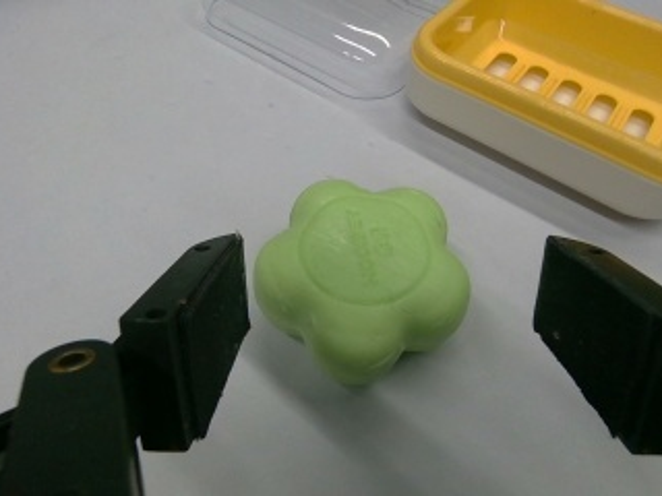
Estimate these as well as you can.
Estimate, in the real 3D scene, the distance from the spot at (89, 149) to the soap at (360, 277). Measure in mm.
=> 146 mm
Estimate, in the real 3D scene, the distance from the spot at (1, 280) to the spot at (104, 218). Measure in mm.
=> 40 mm
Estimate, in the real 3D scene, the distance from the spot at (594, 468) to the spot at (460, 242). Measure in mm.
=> 86 mm
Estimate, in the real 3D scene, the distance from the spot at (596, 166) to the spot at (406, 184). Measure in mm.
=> 73 mm
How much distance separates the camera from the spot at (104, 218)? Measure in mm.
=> 180 mm
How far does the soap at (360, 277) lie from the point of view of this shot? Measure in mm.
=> 125 mm
